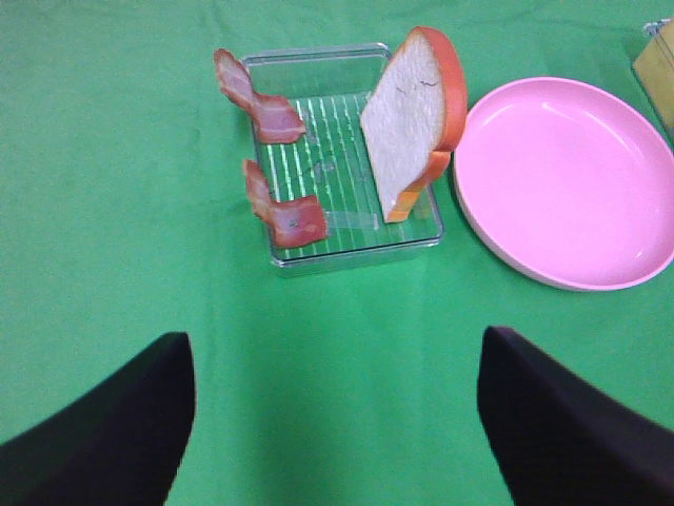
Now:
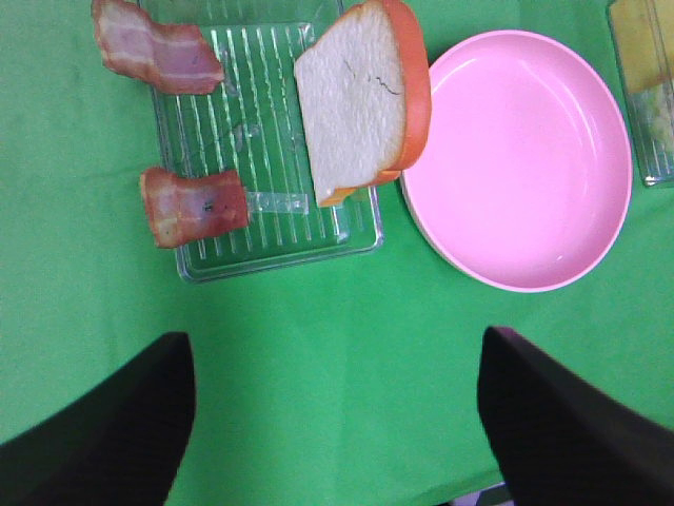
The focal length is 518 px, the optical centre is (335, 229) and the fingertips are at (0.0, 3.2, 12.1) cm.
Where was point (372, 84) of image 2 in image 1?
[417, 90]
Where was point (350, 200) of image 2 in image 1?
[414, 217]
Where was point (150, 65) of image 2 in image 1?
[252, 106]
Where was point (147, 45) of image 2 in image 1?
[250, 92]
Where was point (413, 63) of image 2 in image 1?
[446, 59]
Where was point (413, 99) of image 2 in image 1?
[450, 83]
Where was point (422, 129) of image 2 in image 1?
[461, 108]
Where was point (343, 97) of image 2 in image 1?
[398, 115]
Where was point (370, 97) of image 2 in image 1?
[417, 100]
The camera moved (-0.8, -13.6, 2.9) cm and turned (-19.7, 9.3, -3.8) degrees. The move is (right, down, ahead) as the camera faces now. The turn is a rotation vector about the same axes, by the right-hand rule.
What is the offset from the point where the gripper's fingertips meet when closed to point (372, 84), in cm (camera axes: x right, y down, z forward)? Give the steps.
Same point in image 1: (417, 90)
Lens distortion: small
Corrected for the turn = (417, 90) rotated by (19.7, -9.3, 3.8) degrees = (355, -122)
Parallax in y = -122 − 84 = -206 px
Pixels from centre = -122 − 229 = -351 px
Depth = (focal length × move down − pixels from centre × move ahead) ÷ parallax = (518 × (-13.6) − (-351) × 2.9) ÷ (-206) = (-7044.8 − (-1017.9)) ÷ (-206) = -6026.9 ÷ (-206) = 29.3 cm
Right of the camera = (x − centre x) × depth ÷ focal length = (372 − 335) × 29.3 ÷ 518 = 2.1 cm
Down from the camera = (y − centre y) × depth ÷ focal length = (84 − 229) × 29.3 ÷ 518 = -8.2 cm
Offset = (right, down, depth) − fingertips = (2.1, -8.2, 29.3) − (0.0, 3.2, 12.1) = (2.1, -11.4, 17.2) cm
Between the fingers? no
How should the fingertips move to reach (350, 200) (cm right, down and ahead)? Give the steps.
Same point in image 1: (414, 217)
Lens distortion: small
Corrected for the turn = (414, 217) rotated by (19.7, -9.3, 3.8) degrees = (338, 34)
Parallax in y = 34 − 200 = -166 px
Pixels from centre = 34 − 229 = -195 px
Depth = (focal length × move down − pixels from centre × move ahead) ÷ parallax = (518 × (-13.6) − (-195) × 2.9) ÷ (-166) = (-7044.8 − (-565.5)) ÷ (-166) = -6479.3 ÷ (-166) = 39.0 cm
Right of the camera = (x − centre x) × depth ÷ focal length = (350 − 335) × 39.0 ÷ 518 = 1.1 cm
Down from the camera = (y − centre y) × depth ÷ focal length = (200 − 229) × 39.0 ÷ 518 = -2.2 cm
Offset = (right, down, depth) − fingertips = (1.1, -2.2, 39.0) − (0.0, 3.2, 12.1) = (1.1, -5.4, 26.9) cm
Between the fingers? no
